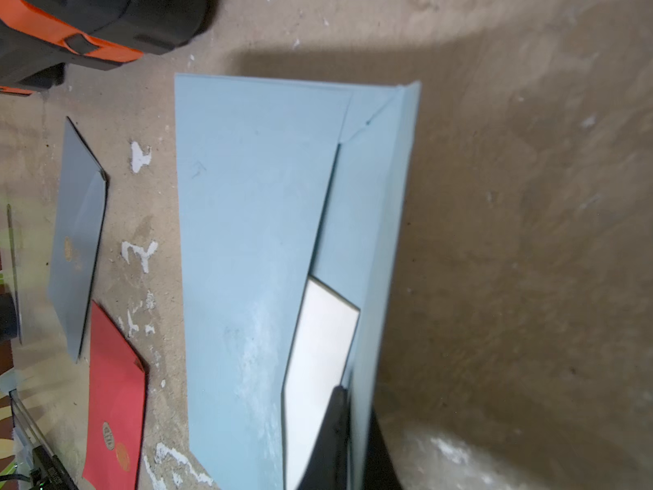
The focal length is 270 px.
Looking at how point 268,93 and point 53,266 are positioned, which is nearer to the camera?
point 268,93

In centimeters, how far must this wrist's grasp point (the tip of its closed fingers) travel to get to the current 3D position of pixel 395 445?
3.3

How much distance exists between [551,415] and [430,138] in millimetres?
87

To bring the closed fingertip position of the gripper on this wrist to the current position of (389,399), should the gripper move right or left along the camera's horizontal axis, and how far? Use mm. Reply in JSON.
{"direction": "right", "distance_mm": 17}

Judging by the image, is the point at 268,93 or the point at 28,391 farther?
the point at 28,391

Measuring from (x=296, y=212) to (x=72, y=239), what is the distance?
0.306 m

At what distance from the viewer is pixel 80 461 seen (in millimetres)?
366

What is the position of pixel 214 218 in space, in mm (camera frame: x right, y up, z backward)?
(-52, 12, -134)

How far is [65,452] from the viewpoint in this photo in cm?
40.5

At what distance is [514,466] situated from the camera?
83 mm

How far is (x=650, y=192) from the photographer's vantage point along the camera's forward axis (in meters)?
0.061

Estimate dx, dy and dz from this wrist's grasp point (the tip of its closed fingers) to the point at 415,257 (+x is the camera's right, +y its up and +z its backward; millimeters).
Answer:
(24, 46, 0)

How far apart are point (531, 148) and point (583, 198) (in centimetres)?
1.8

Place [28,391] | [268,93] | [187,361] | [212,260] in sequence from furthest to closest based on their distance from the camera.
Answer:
1. [28,391]
2. [187,361]
3. [212,260]
4. [268,93]

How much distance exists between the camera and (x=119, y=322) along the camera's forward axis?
25.5 centimetres

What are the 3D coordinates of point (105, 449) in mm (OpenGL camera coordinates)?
(-220, -191, -293)

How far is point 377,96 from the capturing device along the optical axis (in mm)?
90

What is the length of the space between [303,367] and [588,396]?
0.312 feet

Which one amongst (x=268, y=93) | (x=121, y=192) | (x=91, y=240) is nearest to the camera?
(x=268, y=93)

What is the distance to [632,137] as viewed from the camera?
62mm

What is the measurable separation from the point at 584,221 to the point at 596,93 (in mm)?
30

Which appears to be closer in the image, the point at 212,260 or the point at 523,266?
the point at 523,266

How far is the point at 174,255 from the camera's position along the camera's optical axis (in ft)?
0.627

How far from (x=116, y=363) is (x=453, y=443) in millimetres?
284

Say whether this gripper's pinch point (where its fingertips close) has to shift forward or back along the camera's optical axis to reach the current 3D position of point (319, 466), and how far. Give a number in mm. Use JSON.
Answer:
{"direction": "back", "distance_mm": 32}

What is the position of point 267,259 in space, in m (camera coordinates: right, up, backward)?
(-0.025, -0.006, -0.121)

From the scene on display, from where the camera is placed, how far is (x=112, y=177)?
0.776 feet
